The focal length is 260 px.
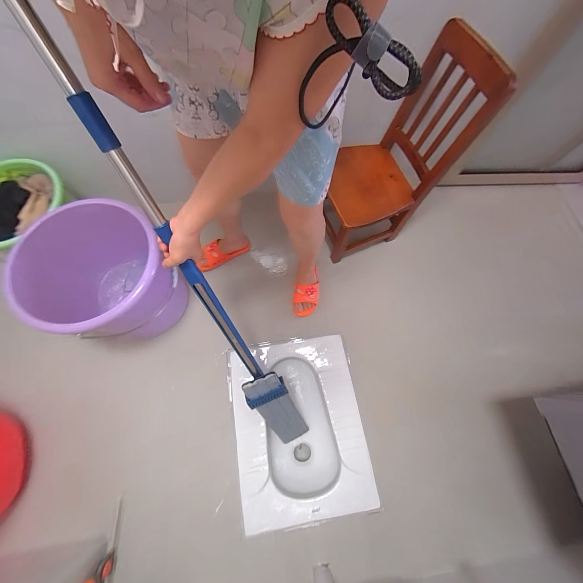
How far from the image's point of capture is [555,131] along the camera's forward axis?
1.115 m

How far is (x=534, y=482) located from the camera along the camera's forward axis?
856mm

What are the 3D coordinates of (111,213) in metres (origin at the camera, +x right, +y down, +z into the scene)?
(-0.672, -0.290, 0.975)

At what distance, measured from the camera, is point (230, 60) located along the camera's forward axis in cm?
24.2

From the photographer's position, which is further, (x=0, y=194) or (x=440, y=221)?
(x=440, y=221)

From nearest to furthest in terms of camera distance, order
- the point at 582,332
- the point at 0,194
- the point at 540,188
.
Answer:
1. the point at 0,194
2. the point at 582,332
3. the point at 540,188

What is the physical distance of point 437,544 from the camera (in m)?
0.770

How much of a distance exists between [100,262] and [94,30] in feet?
2.838

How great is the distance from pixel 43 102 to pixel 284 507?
1.458 m

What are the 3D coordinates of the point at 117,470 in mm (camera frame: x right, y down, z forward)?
(-594, 613, 891)

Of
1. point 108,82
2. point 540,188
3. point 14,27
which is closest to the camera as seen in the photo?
point 108,82

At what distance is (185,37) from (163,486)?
118.9 cm

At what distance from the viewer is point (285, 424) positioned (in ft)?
3.094

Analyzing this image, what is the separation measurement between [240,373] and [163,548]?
56.9 cm

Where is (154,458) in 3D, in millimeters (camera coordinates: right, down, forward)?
(-494, 601, 940)

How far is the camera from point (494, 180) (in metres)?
1.310

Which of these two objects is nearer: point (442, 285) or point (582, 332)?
point (582, 332)

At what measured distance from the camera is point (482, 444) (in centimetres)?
93.8

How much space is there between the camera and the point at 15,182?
33.87 inches

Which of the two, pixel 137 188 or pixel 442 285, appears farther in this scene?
pixel 442 285

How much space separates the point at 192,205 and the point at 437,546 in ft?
3.686

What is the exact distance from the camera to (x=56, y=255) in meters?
0.828

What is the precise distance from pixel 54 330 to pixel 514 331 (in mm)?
1579
